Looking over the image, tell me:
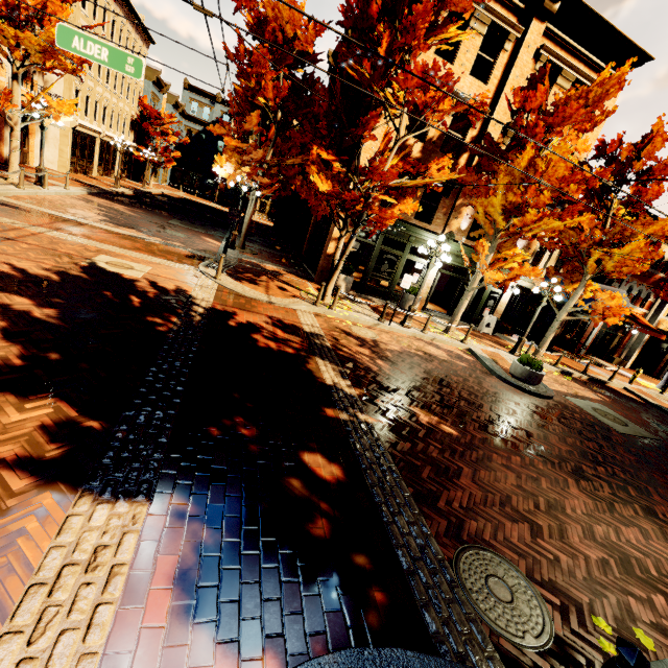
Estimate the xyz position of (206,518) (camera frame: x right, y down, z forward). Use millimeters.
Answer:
(-1242, 1789, 3244)

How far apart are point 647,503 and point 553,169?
10.1 meters

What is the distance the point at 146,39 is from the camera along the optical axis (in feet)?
105

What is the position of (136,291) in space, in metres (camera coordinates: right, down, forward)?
(-4.74, -1.01, 8.00)

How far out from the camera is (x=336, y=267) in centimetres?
1227

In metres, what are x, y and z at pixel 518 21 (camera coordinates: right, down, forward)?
(7.55, -12.81, 13.69)

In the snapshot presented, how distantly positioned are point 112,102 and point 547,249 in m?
35.3

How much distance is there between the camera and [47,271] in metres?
7.40

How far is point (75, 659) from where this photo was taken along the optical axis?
210cm

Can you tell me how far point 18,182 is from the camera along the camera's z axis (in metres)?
14.5

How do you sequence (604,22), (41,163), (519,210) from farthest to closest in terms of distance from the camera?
1. (41,163)
2. (604,22)
3. (519,210)

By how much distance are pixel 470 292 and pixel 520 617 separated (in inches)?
484

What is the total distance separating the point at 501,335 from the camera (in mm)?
19469

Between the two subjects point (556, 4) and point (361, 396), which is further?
point (556, 4)

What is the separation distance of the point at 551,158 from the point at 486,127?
5.26 metres

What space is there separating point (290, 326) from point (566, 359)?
695 inches

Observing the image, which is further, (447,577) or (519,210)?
(519,210)

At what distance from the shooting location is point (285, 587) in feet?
9.50

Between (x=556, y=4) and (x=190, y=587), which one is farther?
(x=556, y=4)

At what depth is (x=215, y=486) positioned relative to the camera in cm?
361

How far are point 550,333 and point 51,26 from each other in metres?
23.4

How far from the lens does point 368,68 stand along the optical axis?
1011cm

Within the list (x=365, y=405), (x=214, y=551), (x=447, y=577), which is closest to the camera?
(x=214, y=551)
